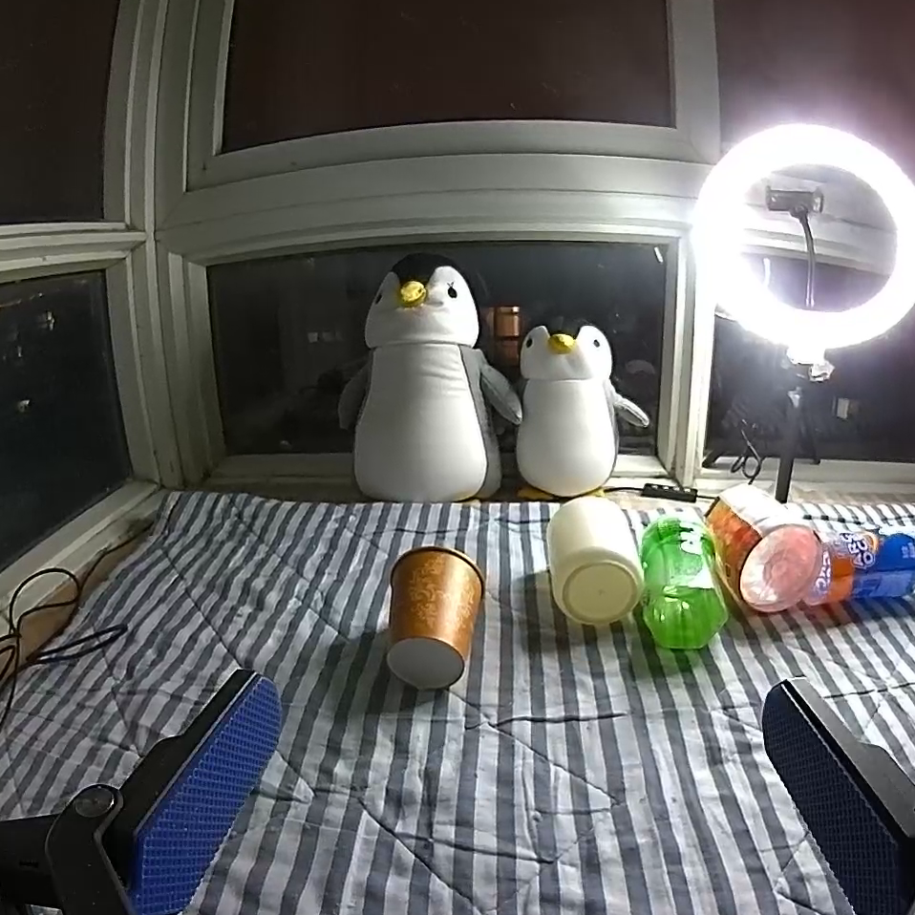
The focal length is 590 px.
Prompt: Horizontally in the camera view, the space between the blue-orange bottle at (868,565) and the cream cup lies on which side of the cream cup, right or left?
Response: right

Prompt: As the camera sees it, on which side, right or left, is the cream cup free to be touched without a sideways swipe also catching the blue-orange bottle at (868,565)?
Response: left

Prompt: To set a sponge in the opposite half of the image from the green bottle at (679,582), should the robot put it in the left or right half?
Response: left

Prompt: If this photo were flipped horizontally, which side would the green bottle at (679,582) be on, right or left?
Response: left

